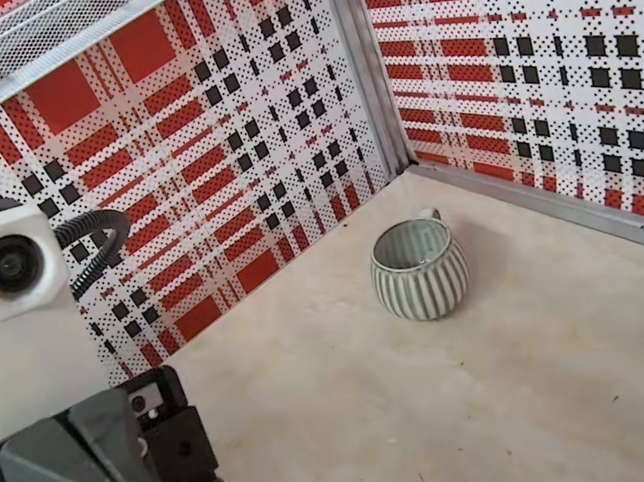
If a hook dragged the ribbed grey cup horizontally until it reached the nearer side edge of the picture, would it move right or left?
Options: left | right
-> right
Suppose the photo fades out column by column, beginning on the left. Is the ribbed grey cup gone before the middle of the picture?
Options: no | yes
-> no
